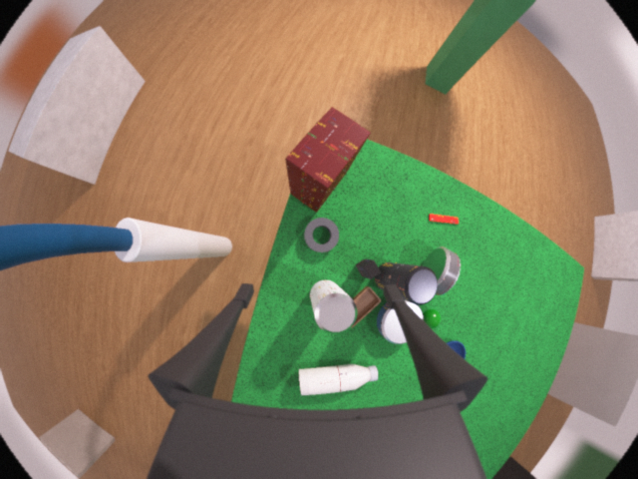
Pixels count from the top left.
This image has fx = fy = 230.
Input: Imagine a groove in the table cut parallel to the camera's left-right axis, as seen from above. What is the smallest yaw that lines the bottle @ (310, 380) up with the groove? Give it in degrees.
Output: ~4 deg
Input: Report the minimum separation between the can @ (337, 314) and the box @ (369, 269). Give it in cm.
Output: ~4.7 cm
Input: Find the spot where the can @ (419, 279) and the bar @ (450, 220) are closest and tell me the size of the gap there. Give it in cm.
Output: ~11.5 cm
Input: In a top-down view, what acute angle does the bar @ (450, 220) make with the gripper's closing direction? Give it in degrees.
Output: ~3 deg
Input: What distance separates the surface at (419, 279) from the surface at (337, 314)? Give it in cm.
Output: ~11.6 cm
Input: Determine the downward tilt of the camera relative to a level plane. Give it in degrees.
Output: ~84 deg
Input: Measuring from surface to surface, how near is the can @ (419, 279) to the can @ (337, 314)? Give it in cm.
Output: ~6.7 cm
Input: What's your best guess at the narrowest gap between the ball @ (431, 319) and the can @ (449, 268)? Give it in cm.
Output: ~3.5 cm
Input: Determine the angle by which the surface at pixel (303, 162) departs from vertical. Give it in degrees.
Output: ~89 deg
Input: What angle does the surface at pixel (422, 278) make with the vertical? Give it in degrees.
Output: ~90 deg
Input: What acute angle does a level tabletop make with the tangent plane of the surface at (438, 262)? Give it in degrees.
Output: ~90 deg
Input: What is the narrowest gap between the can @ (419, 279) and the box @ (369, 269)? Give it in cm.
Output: ~0.9 cm
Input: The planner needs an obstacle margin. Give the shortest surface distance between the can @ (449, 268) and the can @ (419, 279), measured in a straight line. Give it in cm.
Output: ~3.3 cm
